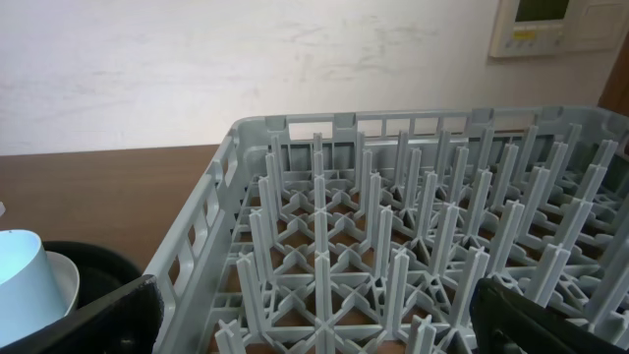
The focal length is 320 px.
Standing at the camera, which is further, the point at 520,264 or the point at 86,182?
the point at 86,182

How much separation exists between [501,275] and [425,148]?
0.701 ft

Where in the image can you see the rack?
(394,216)

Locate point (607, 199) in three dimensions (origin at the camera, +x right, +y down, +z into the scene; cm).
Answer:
(36.1, 2.8, 38.5)

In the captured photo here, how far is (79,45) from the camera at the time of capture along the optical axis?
536 millimetres

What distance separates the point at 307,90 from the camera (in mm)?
585

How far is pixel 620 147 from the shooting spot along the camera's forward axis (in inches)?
15.02

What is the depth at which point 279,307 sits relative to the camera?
269 mm

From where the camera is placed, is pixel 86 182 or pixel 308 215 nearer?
pixel 308 215

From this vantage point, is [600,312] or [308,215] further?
[308,215]

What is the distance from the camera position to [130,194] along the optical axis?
481mm

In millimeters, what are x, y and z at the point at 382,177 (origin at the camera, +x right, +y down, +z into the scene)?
(103, 2, 461)

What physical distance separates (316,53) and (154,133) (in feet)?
1.13

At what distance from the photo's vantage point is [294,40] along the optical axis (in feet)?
1.78

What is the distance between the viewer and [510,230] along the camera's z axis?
0.896ft

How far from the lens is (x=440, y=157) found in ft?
1.43

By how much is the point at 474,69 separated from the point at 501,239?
40.5 centimetres

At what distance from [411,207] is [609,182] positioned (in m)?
0.26
